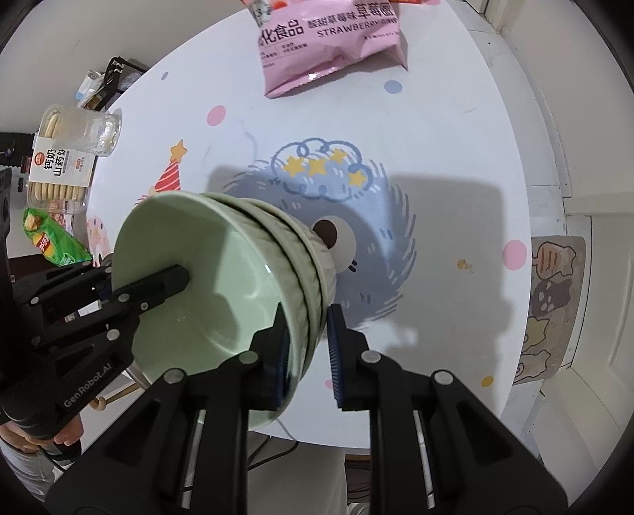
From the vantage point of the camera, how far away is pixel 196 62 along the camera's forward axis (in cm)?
21.5

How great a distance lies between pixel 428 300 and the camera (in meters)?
0.165

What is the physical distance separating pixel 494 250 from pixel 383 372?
0.143 meters

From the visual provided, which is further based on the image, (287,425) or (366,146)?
(287,425)

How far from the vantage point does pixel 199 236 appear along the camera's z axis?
0.135 m

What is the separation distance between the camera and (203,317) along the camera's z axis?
150 mm

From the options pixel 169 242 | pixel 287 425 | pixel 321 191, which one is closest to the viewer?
pixel 169 242

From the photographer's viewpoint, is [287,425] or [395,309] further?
[287,425]

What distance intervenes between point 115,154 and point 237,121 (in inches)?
10.22

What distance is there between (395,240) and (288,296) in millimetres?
112

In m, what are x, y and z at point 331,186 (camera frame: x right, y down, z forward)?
(0.019, -0.047, 0.180)

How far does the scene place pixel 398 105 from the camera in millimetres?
156

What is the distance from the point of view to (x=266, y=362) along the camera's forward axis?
7.6 centimetres

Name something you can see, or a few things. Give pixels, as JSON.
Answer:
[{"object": "green bag", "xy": [52, 242]}, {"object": "biscuit pack", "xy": [60, 174]}]

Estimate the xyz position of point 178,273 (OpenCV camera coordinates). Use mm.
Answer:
(-79, 16, 136)

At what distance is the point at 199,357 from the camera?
0.454ft

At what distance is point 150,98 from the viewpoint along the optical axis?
246mm

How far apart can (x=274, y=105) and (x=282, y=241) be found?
0.154m
